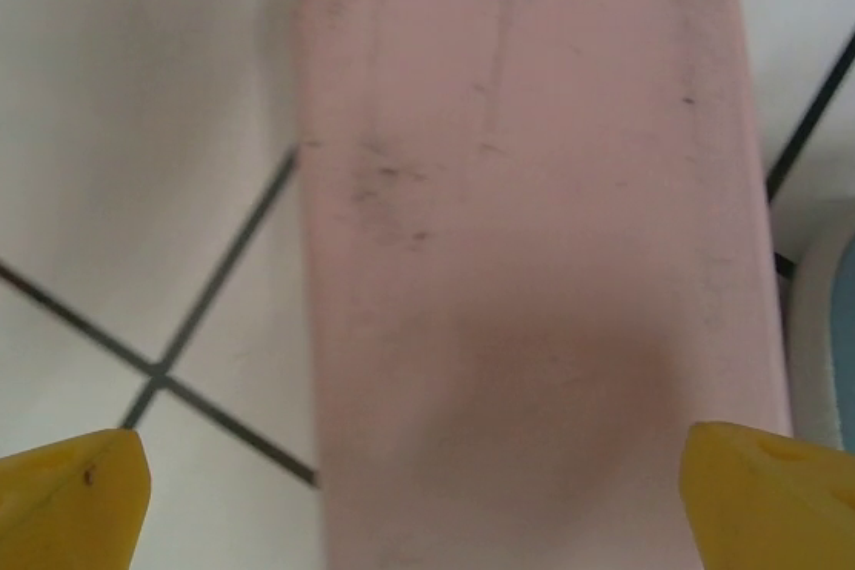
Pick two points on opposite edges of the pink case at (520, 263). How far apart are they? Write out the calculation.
Actual span ≈ 9.7 cm
Endpoints: (307, 277), (770, 247)
Span in pixels = √((770 − 307)² + (277 − 247)²) = 464 px
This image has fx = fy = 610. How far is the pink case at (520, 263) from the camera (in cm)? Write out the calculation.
Depth = focal length × actual span ÷ span in pixels = 610 × 9.7 ÷ 464 = 12.8 cm
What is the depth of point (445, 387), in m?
0.126
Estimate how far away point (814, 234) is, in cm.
14.0
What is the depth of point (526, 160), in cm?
12.7
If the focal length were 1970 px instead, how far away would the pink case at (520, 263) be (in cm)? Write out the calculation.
Depth = focal length × actual span ÷ span in pixels = 1970 × 9.7 ÷ 464 = 41.2 cm
